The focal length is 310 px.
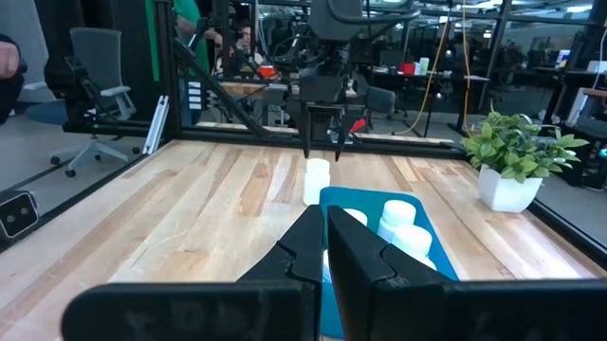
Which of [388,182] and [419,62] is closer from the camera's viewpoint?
[388,182]

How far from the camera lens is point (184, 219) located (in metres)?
0.435

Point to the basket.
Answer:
(435, 248)

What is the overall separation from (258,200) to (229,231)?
99 millimetres

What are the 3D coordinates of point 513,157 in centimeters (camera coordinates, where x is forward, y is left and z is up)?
(45.2, -31.0, 1.8)

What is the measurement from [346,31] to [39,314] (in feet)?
1.347

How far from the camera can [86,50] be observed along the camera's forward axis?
2403mm

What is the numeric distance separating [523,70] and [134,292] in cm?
503.9

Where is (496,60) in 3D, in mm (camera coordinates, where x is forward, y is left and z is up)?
(4104, -2595, 1474)

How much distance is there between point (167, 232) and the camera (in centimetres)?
40.3

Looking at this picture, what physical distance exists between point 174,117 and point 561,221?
788 mm

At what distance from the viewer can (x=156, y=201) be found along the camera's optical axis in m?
0.478

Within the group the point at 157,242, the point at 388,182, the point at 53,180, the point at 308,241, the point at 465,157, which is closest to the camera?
the point at 308,241

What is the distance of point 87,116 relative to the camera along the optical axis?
792 millimetres

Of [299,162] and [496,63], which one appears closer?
[299,162]

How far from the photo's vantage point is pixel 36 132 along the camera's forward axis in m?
3.335

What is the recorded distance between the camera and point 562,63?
3.619 meters

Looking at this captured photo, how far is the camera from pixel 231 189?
0.531 meters
